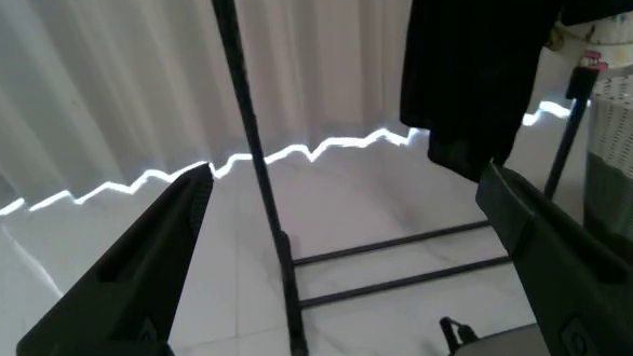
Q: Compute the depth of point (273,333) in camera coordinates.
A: 34.2 in
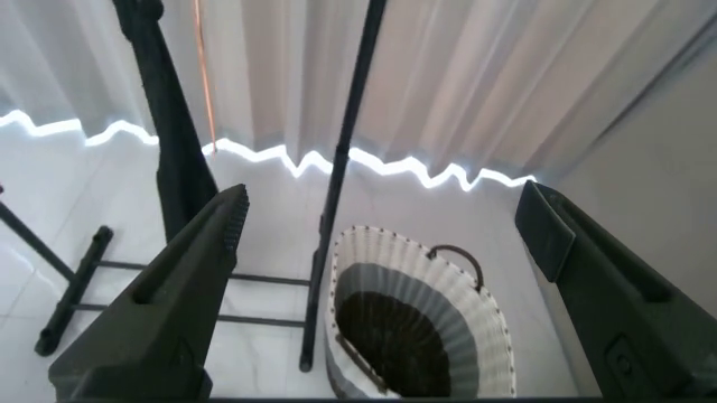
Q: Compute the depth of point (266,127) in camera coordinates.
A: 56.2 in
